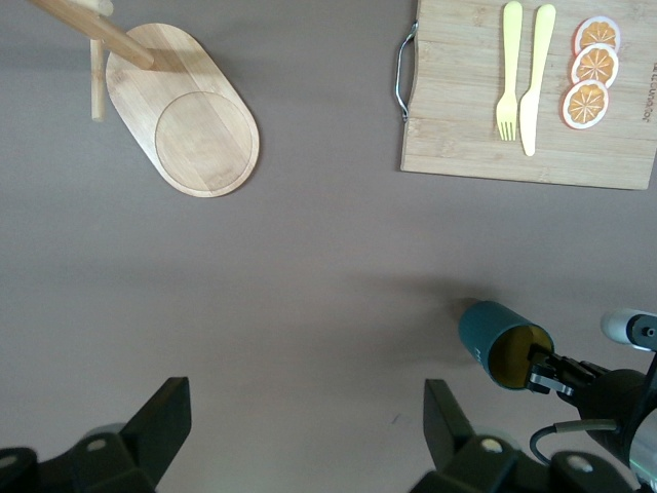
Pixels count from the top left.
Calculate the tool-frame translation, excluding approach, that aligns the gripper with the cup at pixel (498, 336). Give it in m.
0.20 m right / 0.06 m down

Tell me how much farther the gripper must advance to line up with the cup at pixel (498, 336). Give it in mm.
292 mm

